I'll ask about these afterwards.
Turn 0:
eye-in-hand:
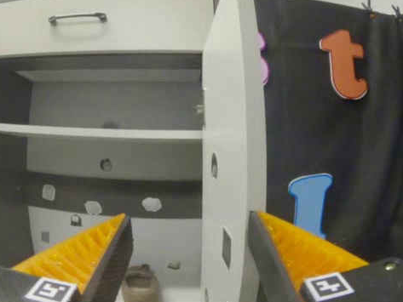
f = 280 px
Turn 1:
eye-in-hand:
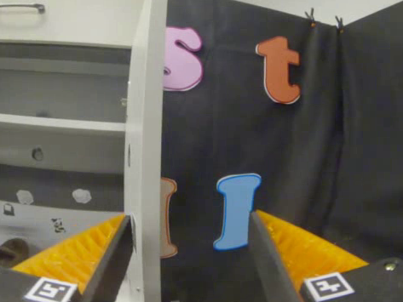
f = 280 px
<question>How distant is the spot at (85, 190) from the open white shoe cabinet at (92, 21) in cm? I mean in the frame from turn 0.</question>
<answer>roughly 49.7 centimetres</answer>
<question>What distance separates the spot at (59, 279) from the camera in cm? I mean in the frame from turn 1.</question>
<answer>roughly 8.5 centimetres</answer>
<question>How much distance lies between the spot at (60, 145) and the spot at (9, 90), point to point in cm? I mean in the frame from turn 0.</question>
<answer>roughly 22.6 centimetres</answer>
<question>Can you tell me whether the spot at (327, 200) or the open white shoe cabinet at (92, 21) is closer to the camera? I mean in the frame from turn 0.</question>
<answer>the open white shoe cabinet at (92, 21)</answer>
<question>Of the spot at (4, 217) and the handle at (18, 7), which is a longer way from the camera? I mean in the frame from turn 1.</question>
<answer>the spot at (4, 217)</answer>
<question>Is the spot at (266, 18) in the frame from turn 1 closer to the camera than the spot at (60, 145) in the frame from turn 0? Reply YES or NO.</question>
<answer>NO</answer>
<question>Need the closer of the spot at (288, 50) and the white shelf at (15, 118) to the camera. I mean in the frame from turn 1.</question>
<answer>the white shelf at (15, 118)</answer>
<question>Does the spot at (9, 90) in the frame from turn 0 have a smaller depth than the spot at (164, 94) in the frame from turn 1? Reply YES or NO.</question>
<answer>YES</answer>
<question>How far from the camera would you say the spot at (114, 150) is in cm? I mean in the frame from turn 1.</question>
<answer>roughly 70.7 centimetres</answer>
